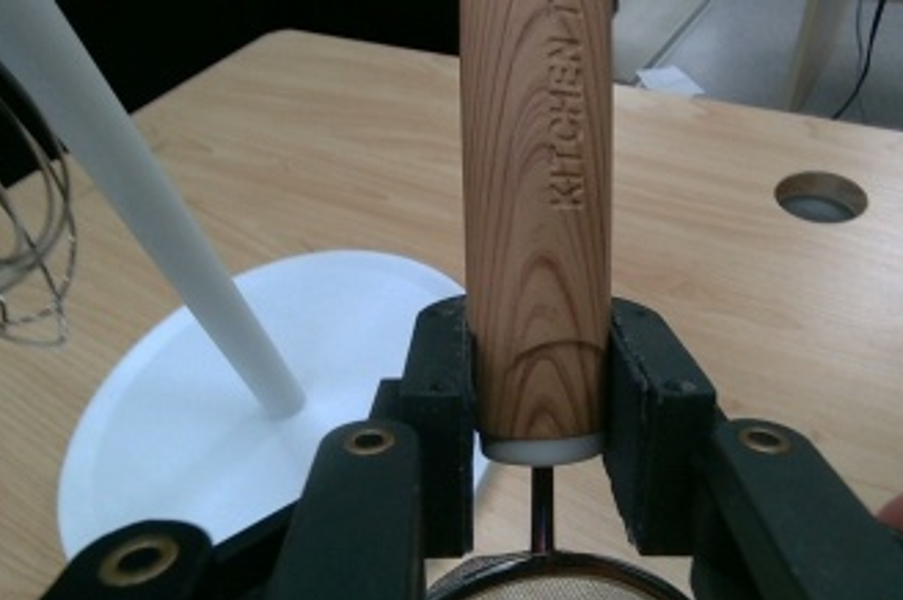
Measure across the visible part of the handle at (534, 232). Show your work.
True size ≈ 2.2 cm
Edges: (466, 232), (609, 232)
Apparent size = 609 - 466 = 143 px
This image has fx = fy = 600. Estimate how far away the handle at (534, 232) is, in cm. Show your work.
Depth = focal length * true size / apparent size = 600 * 2.2 / 143 = 9.2 cm
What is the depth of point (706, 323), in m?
0.297
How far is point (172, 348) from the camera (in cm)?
31.6
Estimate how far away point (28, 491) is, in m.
0.280
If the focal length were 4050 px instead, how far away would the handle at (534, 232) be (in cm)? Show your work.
Depth = focal length * true size / apparent size = 4050 * 2.2 / 143 = 62.3 cm
